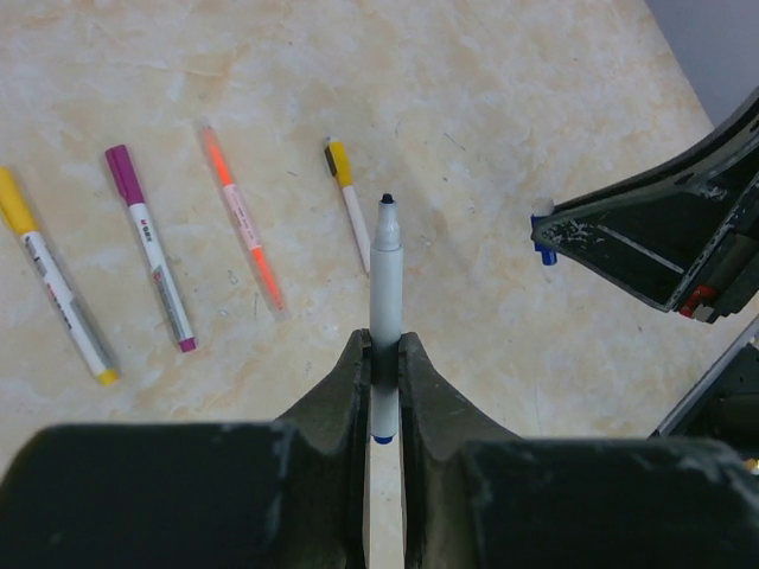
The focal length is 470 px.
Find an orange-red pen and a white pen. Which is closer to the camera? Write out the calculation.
Orange-red pen: pixel (233, 196), depth ≈ 31.8 cm
White pen: pixel (386, 277), depth ≈ 12.5 cm
Depths: 12.5 < 31.8
Closer: white pen
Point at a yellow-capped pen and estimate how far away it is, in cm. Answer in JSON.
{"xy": [17, 213], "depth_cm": 26.7}
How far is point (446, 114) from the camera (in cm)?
41.4
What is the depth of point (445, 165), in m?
0.403
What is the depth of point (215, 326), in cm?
30.7
